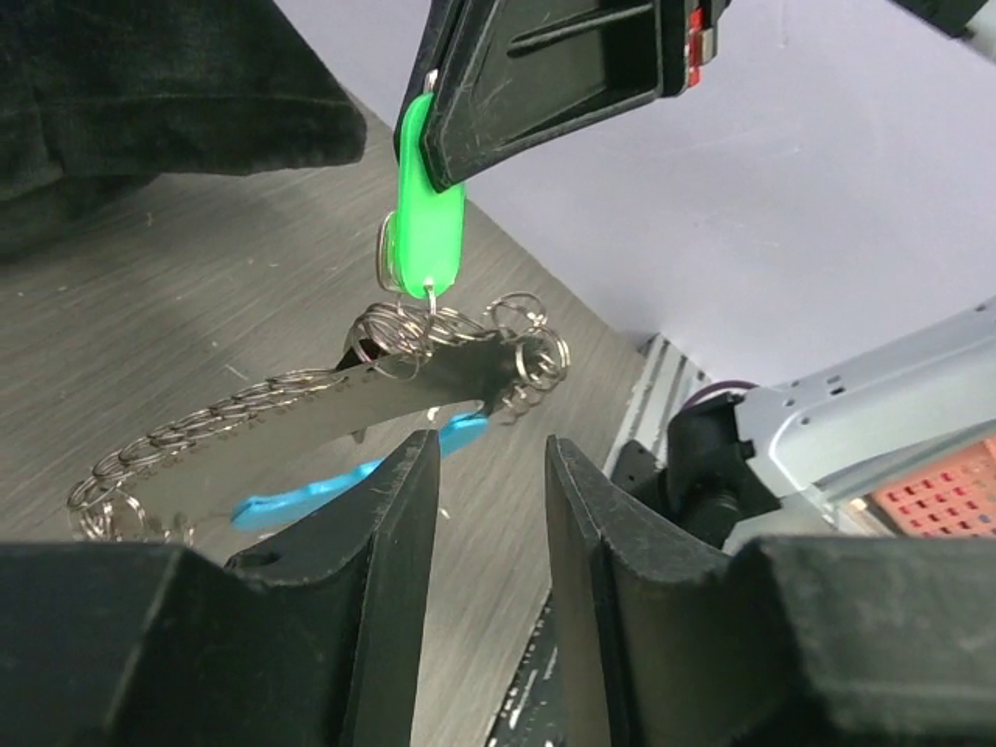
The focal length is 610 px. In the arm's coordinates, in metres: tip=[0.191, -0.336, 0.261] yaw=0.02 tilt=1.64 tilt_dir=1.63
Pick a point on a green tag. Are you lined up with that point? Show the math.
Green tag: at (424, 248)
Going straight down, the gripper lands at: (235, 702)
Gap right in the image: about -0.031 m (as if seen from straight overhead; perspective puts the point's pixel right of the landing spot)
Gap up in the image: about 0.035 m
Image right, in the arm's axes = (cos(yaw), sin(yaw)) = (cos(0.02), sin(0.02)) = (1.000, 0.020)
Image up, in the arm's axes = (-sin(yaw), cos(yaw)) = (-0.020, 1.000)
Move = gap right * image right + gap up * image up = -0.031 * (1.000, 0.020) + 0.035 * (-0.020, 1.000) = (-0.032, 0.034) m
Goal = tip + move = (0.191, -0.336) + (-0.032, 0.034) = (0.159, -0.302) m
Distance to move = sqrt((-0.032)^2 + 0.034^2) = 0.047 m
Lined up (within 0.02 m)? 0.047 >= 0.02, so no
